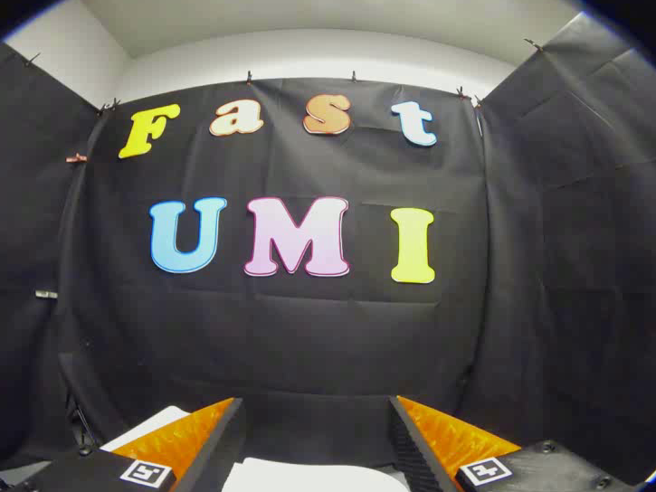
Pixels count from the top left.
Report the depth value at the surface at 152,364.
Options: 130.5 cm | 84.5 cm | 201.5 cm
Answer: 84.5 cm
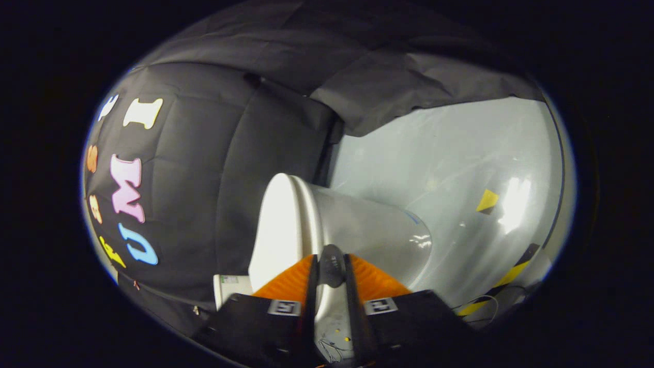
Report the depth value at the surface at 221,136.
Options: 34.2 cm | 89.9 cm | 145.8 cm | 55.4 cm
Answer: 55.4 cm
